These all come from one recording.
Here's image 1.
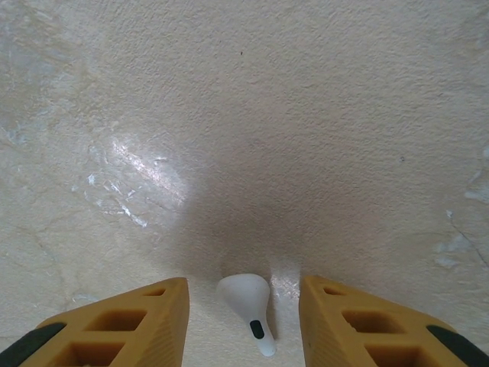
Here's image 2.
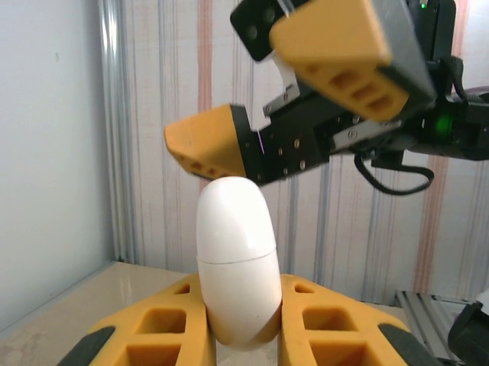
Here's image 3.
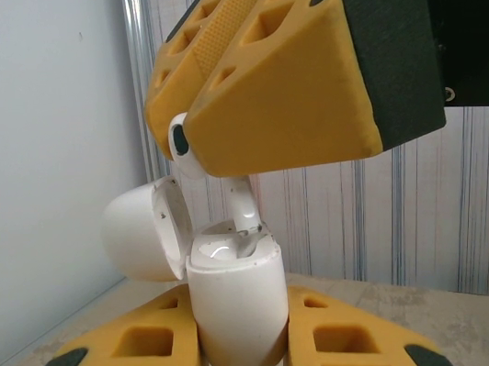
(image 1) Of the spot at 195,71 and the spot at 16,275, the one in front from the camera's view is the spot at 195,71.
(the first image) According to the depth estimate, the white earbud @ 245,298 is 9.3 cm from the camera.
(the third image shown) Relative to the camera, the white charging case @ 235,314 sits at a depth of 6.7 cm.
